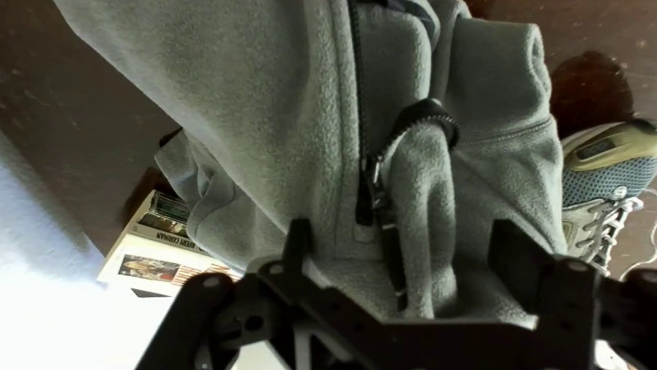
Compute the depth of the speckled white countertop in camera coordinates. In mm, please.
no speckled white countertop in this image
From this vantage point, how far off is the grey shoe? In mm, please.
326 millimeters
Is the point at (211,43) farther from the camera than the point at (55,109), or is it the other way around?
the point at (55,109)
